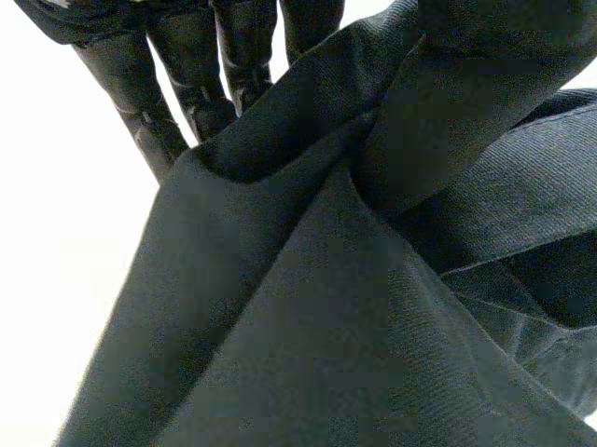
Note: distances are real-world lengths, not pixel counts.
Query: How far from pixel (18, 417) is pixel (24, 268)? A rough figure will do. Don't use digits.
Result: One hundred ninety-two millimetres
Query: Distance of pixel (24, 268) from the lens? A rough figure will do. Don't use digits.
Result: Five hundred two millimetres
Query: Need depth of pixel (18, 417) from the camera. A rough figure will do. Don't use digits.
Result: Four hundred sixty-seven millimetres
